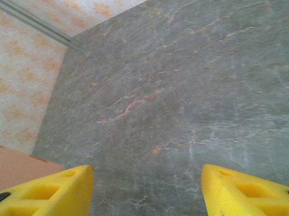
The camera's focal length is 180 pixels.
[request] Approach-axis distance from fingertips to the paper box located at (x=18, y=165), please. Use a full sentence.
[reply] The paper box located at (x=18, y=165) lies ahead of the gripper tips, along the gripper axis, by 2.4 inches.
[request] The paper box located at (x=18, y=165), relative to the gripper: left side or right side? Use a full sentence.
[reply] The paper box located at (x=18, y=165) lies to the gripper's left.
